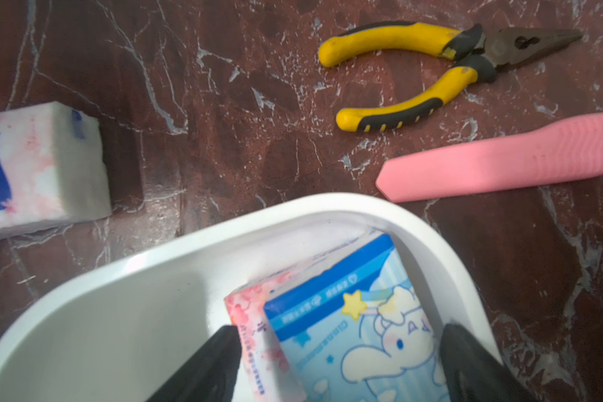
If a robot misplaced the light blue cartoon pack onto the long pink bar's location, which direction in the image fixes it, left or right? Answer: Left
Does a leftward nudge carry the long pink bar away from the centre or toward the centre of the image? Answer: Toward the centre
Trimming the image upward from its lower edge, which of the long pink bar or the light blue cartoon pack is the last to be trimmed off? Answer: The long pink bar
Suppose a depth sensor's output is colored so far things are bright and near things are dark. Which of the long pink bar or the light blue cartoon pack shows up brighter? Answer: The long pink bar
